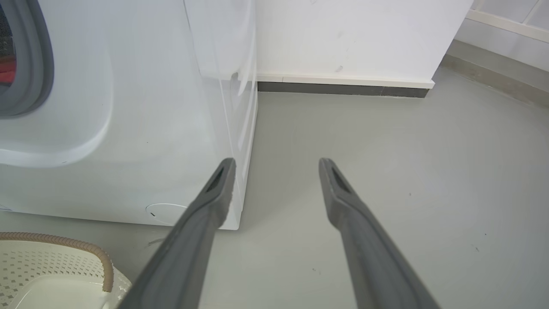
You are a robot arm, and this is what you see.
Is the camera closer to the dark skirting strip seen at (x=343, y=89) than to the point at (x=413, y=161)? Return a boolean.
False
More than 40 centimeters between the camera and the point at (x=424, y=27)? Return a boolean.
True
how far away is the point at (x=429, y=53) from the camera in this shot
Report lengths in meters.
Close to 0.715 meters.
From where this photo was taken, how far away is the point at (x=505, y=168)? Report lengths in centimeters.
Somewhere near 61.1 centimeters.
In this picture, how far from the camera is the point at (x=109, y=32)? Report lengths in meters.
Approximately 0.160 meters.
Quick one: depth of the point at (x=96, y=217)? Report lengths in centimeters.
I'd say 43.9 centimeters.
